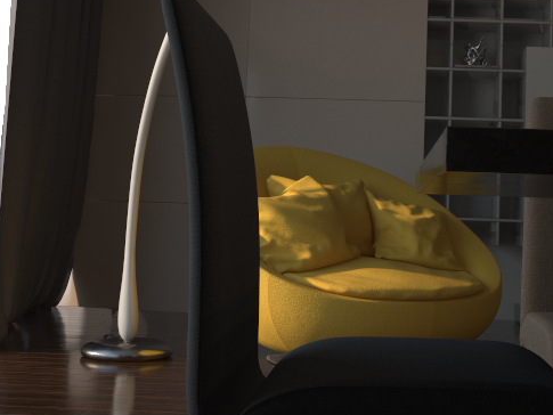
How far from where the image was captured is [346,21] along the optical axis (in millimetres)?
6407

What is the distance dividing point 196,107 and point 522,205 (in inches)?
211

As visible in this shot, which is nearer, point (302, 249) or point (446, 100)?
point (302, 249)

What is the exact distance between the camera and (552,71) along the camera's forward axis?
6257 millimetres

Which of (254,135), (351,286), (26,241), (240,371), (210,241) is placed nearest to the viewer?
(210,241)

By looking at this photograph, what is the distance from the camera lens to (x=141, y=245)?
6.66 m

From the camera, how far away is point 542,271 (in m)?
2.21

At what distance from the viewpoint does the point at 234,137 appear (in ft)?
4.47

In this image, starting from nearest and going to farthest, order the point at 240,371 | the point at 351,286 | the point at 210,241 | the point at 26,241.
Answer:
the point at 210,241 → the point at 240,371 → the point at 351,286 → the point at 26,241

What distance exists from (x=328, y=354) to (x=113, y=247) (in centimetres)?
542

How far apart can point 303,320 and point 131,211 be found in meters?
1.08

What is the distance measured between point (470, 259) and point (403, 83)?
179 centimetres

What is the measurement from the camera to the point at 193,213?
4.02ft

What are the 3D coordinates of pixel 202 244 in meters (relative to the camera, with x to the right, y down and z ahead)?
(-0.09, 0.04, 1.22)

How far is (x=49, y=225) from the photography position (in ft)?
19.5

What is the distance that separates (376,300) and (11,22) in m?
2.15

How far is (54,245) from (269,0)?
204 cm

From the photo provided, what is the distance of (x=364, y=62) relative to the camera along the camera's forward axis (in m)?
6.40

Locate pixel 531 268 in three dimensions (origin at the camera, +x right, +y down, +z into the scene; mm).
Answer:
(568, 136, 2215)

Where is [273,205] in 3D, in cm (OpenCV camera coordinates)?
(-1, -1, 438)

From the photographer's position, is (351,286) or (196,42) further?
(351,286)

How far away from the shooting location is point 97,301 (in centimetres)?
673

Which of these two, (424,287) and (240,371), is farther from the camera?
(424,287)
